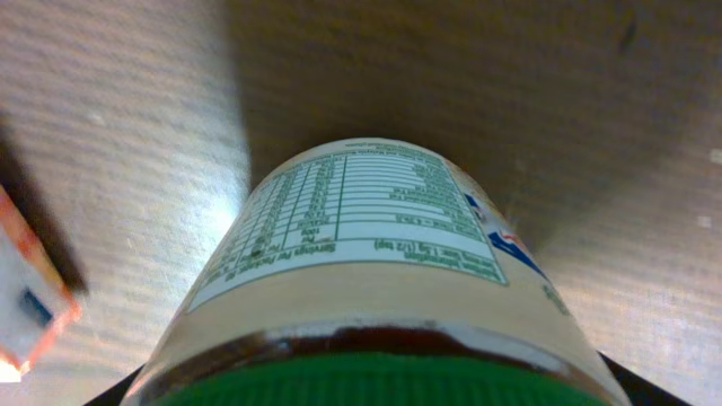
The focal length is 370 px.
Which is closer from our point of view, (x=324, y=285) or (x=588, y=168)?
(x=324, y=285)

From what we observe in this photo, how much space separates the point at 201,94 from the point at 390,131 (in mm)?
44

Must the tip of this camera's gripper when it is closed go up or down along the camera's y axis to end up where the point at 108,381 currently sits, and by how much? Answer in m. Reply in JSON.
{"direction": "down", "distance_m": 0.033}

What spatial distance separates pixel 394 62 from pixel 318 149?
25mm

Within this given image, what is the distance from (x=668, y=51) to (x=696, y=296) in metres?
0.072

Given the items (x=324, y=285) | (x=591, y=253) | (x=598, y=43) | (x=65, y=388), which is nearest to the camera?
(x=324, y=285)

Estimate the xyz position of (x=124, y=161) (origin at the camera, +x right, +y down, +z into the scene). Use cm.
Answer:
(-5.9, -1.0, 9.2)

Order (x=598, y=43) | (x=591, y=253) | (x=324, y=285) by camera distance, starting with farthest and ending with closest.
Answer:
(x=591, y=253), (x=598, y=43), (x=324, y=285)

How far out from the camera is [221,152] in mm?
89

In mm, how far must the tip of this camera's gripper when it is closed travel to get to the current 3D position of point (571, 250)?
62

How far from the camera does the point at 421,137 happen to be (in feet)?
0.279

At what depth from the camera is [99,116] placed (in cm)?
8.6

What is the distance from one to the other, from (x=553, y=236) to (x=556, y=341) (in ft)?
0.175

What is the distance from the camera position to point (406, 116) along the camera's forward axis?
3.26 inches

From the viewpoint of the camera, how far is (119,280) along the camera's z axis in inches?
4.38

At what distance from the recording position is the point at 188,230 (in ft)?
0.332

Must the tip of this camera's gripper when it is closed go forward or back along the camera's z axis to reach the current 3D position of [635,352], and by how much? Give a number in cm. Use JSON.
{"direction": "forward", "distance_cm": 2.0}

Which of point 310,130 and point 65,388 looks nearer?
point 310,130

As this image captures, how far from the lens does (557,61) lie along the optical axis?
0.076m

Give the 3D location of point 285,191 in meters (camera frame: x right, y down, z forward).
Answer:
(-0.014, -0.002, 0.073)

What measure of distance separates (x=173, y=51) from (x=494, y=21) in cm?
6.8

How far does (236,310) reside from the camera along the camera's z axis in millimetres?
51

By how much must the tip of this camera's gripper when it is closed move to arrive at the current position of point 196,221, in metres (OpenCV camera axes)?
(-0.044, -0.029, 0.005)

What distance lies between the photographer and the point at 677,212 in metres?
0.091

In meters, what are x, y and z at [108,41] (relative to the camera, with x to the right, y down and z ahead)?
(-0.054, -0.035, 0.078)

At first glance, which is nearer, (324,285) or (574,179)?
(324,285)
